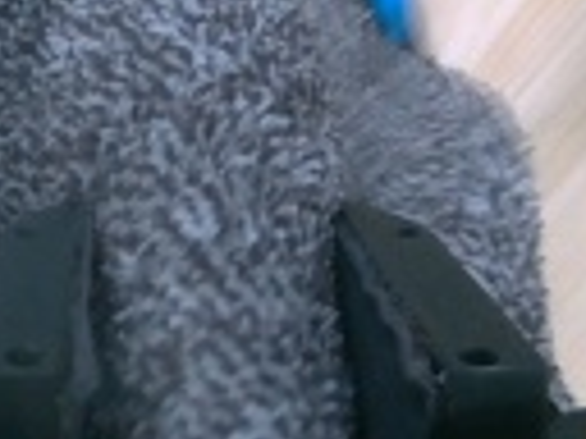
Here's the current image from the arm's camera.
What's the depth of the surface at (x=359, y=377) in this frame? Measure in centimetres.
9.0 cm
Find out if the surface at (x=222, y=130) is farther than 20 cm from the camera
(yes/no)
no
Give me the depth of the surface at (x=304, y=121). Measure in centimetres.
10.8 cm
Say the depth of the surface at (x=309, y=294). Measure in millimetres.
95 mm
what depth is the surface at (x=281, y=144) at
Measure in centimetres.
10.4 cm
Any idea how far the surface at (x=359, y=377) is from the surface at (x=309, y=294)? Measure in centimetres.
0.9 cm
